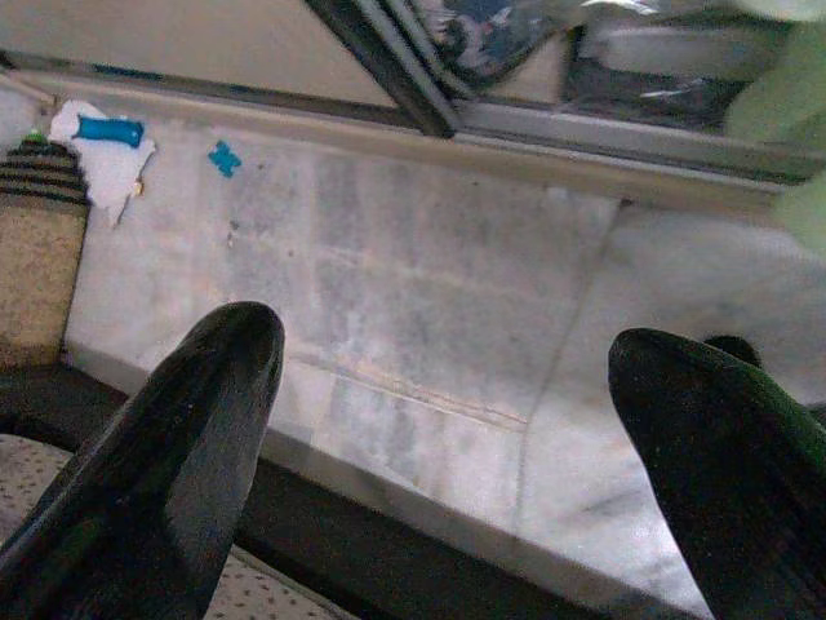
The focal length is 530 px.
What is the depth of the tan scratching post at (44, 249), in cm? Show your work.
True size ~ 39.1 cm
Edges: (44, 137), (44, 363)
Size in pixels = 363 - 137 = 226 px
Depth = focal length * true size / size in pixels = 530 * 39.1 / 226 = 91.7 cm
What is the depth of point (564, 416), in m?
0.64
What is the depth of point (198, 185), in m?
0.84
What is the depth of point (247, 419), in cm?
8.3
